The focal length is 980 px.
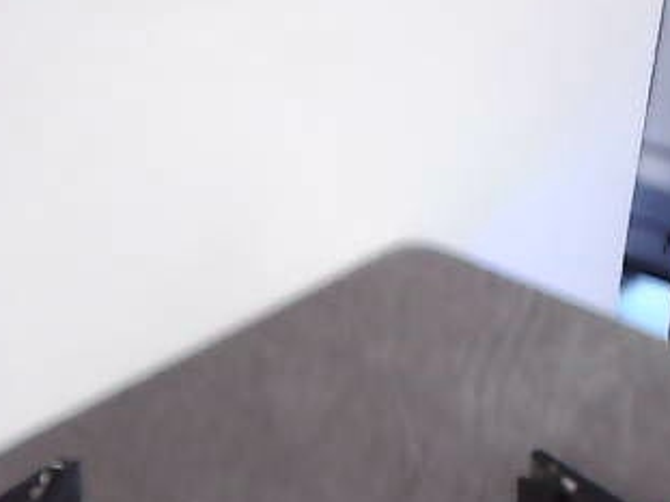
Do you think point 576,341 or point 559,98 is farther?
point 559,98

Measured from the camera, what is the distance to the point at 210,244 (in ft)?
3.421

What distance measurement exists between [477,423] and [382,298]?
253 mm

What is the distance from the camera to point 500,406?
3.193 ft

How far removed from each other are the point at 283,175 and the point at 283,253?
9.7 cm

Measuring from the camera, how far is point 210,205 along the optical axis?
102.5 centimetres

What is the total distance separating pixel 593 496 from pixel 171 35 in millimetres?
857

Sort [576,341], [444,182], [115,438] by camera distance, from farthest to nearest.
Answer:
[444,182] → [576,341] → [115,438]

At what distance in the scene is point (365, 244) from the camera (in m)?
1.244

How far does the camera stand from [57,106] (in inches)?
33.56

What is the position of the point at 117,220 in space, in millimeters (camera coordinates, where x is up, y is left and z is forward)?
(29, 211, 941)

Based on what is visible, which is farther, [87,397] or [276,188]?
[276,188]

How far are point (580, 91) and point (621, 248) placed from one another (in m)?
0.424

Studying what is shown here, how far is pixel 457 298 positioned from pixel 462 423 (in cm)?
23.9

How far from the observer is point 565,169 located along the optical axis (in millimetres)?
1572

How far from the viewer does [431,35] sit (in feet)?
3.970

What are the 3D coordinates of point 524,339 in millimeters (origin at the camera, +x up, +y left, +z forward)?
(-98, -208, 1081)

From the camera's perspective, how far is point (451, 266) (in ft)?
4.043

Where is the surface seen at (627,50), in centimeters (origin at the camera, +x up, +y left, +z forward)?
(31.8, -46.5, 159.3)

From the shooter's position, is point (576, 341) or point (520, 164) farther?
point (520, 164)

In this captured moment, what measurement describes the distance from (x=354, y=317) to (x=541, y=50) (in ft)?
1.749

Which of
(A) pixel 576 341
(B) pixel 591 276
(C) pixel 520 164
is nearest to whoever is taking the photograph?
(A) pixel 576 341

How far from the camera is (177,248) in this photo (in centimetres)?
101.1
